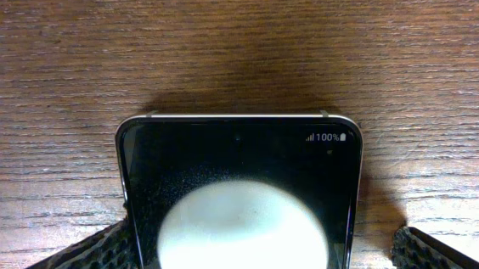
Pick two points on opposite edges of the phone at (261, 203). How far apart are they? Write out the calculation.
Physical size ≈ 7.0 cm
Edge pixels: (126, 203), (356, 203)
Size in the image = 356 − 126 = 230 px
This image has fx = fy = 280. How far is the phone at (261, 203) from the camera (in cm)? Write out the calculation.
Depth = focal length × physical size / size in the image = 280 × 7.0 / 230 = 8.5 cm
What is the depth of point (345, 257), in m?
0.089
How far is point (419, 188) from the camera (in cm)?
9.2
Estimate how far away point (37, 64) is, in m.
0.081
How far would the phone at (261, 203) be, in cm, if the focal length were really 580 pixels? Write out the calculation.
Depth = focal length × physical size / size in the image = 580 × 7.0 / 230 = 17.7 cm
